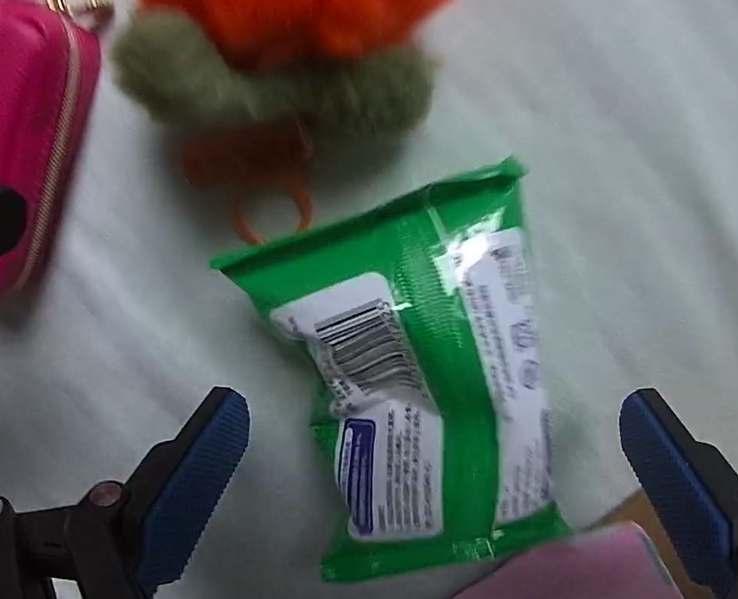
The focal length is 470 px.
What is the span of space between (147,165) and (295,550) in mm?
126

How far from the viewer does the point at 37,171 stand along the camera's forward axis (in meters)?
0.10

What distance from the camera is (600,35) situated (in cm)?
9.3

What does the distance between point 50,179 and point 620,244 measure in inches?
5.98

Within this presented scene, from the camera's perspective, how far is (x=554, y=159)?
10.2 centimetres

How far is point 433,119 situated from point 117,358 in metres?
0.12

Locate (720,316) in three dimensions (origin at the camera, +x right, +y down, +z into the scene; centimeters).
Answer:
(9.5, 0.6, 10.2)

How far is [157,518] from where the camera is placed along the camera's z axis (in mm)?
70

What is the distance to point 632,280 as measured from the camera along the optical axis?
0.10 m

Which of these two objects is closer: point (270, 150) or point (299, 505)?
point (270, 150)

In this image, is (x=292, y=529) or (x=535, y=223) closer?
(x=535, y=223)

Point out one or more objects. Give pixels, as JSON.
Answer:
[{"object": "green wipes packet", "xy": [429, 376]}, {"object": "green collar", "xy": [368, 93]}]

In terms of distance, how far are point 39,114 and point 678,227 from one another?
16.7cm

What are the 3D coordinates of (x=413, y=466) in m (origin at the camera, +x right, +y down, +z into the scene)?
(0.009, 0.037, 0.098)

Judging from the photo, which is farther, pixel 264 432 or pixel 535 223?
pixel 264 432

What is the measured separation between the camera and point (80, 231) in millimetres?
124

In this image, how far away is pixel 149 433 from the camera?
0.14 metres

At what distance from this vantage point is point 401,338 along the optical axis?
0.09 meters
